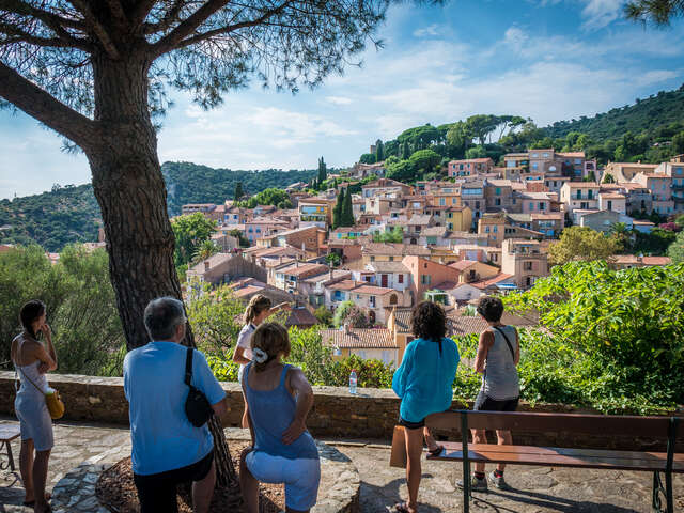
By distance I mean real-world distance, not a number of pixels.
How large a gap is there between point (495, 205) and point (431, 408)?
5922 cm

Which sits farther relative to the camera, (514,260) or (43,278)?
(514,260)

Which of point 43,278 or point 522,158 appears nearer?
point 43,278

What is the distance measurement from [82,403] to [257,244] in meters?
55.7

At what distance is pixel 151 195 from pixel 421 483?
2.92 m

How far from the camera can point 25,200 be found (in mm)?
62000

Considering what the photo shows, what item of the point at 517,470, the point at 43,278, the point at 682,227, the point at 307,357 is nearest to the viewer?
the point at 517,470

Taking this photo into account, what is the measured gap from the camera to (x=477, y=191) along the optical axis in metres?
57.6

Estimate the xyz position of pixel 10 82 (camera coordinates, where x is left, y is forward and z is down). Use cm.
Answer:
(205, 278, -107)

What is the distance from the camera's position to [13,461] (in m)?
3.75

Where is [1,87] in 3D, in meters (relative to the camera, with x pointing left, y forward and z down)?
(2.09, 2.77, -1.04)

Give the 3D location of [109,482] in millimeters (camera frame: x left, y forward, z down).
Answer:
(1594, 3092, 1550)

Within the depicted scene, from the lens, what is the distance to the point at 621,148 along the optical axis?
77750 millimetres

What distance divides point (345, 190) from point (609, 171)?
40.1 m

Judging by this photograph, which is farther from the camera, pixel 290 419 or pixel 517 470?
pixel 517 470

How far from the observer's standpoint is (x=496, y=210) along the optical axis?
2267 inches

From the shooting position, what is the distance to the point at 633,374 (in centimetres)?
420

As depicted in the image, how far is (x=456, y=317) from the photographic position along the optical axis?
83.4ft

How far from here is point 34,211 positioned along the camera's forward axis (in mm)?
56594

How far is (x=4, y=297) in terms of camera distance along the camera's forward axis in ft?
34.8

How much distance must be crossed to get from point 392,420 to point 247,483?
7.12 feet

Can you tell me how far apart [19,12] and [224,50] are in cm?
194

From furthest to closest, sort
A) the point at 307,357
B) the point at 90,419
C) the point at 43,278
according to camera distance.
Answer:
1. the point at 43,278
2. the point at 307,357
3. the point at 90,419
